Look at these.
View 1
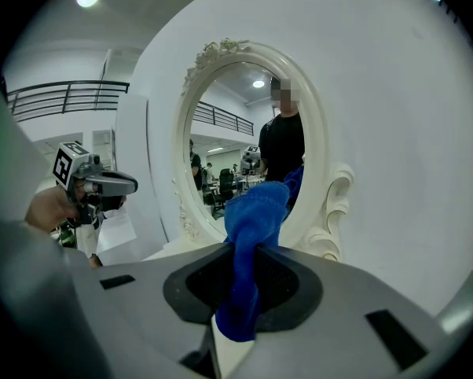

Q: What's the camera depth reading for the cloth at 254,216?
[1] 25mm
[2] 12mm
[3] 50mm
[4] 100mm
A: 4
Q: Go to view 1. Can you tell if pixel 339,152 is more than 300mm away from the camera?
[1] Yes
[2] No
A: 2
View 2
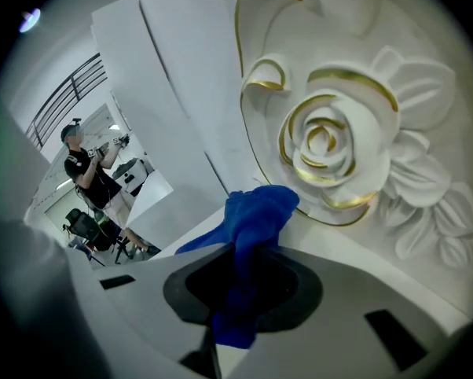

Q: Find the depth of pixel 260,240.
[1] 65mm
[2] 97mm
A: 2
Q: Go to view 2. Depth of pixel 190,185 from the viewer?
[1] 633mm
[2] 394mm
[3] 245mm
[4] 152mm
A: 1
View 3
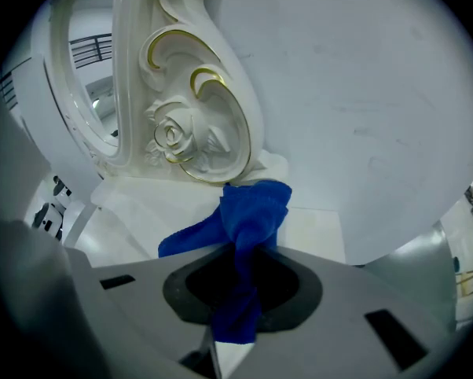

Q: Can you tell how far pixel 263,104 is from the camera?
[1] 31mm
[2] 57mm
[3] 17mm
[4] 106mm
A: 4
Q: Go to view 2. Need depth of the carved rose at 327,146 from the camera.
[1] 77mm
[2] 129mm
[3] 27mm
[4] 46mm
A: 4
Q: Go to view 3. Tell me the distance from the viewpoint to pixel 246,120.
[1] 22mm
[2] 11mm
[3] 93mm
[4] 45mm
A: 3
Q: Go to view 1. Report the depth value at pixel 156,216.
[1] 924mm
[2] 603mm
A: 1
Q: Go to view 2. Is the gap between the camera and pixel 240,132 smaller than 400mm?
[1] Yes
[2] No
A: 1
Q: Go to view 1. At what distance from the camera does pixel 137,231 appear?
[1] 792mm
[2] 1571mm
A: 1
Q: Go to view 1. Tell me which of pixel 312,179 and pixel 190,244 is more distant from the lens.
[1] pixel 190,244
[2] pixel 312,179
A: 1
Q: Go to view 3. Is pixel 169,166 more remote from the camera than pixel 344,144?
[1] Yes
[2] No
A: 1
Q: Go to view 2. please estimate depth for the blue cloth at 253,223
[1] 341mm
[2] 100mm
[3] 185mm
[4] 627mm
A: 2
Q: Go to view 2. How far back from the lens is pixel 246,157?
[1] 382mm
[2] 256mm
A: 2
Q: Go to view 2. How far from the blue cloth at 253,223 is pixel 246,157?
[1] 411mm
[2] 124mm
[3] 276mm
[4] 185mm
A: 4
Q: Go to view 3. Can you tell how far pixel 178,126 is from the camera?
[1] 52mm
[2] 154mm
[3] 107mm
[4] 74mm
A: 3
